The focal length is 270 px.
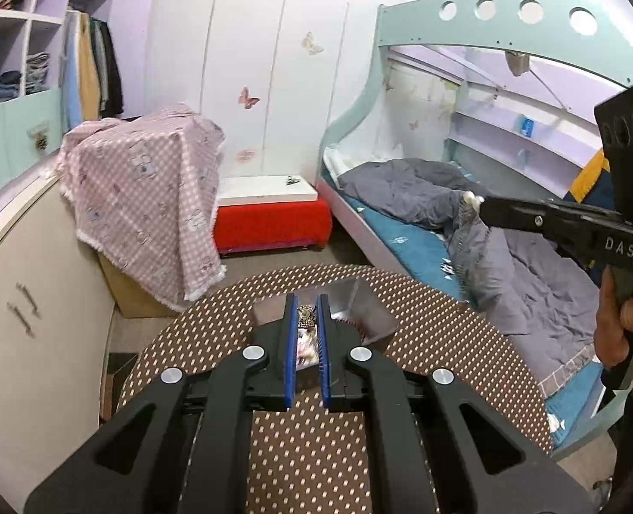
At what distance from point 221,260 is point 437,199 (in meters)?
1.20

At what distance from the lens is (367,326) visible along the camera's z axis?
33.6cm

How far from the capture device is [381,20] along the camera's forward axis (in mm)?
1130

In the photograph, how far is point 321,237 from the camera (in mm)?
1622

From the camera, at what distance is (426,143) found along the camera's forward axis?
1.85 metres

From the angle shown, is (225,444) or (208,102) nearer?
(225,444)

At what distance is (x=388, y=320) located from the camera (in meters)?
0.29

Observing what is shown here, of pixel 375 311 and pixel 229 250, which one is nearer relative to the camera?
pixel 375 311

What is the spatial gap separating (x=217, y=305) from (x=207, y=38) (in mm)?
1447

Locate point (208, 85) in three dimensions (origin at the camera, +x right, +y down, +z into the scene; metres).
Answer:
(-0.593, -0.936, 1.148)

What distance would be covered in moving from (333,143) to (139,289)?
1394 mm

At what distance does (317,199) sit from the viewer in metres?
1.49

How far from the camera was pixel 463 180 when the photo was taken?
145.1 cm

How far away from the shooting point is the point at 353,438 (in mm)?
229

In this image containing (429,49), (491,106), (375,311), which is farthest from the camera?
(491,106)

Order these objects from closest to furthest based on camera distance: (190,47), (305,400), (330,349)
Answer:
(330,349)
(305,400)
(190,47)

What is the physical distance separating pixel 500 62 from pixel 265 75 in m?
1.72

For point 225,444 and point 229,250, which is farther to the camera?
point 229,250

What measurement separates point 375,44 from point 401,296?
1.66 meters

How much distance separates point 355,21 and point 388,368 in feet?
6.00

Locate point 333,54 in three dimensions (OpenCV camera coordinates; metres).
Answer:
(0.115, -1.213, 1.257)

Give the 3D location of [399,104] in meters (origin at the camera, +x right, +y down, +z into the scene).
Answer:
(0.602, -1.065, 1.592)

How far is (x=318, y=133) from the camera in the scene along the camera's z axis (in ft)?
5.12
